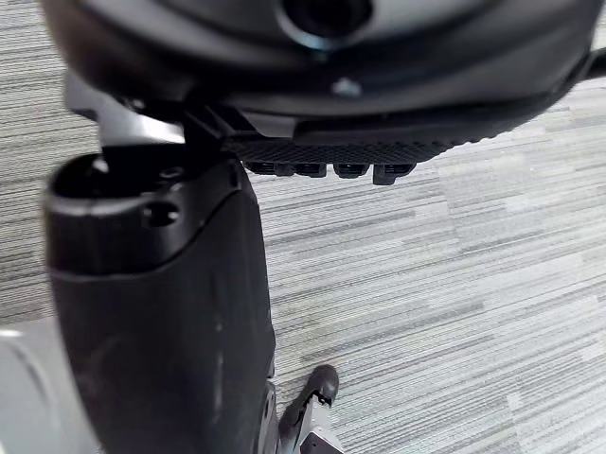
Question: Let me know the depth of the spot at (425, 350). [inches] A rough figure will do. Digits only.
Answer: 24

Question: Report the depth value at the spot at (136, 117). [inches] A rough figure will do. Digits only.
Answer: 2

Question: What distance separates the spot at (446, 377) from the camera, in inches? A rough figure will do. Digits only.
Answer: 24

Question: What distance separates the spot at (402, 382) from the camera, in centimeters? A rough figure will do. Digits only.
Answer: 60

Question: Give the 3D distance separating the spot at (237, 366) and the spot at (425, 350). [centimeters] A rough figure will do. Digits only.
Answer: 65

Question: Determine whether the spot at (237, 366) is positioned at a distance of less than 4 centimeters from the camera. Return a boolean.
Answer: false

